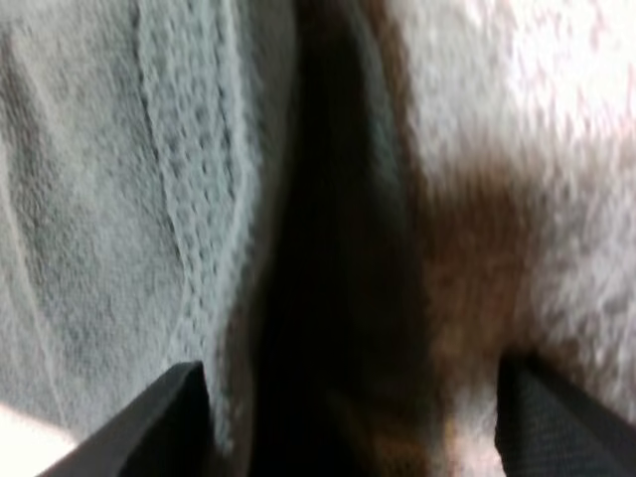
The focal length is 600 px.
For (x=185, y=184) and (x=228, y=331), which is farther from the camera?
(x=185, y=184)

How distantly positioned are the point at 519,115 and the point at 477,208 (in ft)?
0.058

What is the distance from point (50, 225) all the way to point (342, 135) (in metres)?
0.119

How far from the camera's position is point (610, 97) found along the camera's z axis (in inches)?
3.75

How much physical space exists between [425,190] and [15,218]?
145mm

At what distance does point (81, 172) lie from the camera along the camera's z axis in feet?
0.593

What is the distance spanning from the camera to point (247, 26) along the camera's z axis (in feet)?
0.382

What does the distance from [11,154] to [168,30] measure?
0.082 meters

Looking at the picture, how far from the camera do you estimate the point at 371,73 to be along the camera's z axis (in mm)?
113

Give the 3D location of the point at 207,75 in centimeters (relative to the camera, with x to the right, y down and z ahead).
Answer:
(-2.6, -3.8, 13.4)

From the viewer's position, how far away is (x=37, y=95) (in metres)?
0.183

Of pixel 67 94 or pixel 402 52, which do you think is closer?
pixel 402 52

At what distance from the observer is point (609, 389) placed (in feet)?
0.342

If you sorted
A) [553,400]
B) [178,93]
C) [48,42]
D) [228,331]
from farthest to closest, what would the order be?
[48,42] → [178,93] → [228,331] → [553,400]

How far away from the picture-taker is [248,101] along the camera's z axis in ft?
0.386

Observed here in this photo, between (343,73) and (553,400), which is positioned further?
(343,73)

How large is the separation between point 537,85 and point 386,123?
2.7 centimetres

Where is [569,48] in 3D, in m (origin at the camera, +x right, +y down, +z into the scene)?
(0.039, -0.032, 0.097)

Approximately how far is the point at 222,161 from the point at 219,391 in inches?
2.08

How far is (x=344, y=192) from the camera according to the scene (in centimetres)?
12.1

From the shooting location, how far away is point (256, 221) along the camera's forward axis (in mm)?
122

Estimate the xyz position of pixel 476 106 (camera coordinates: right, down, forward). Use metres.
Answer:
(0.027, -0.025, 0.108)

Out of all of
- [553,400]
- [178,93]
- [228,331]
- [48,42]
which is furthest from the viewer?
[48,42]
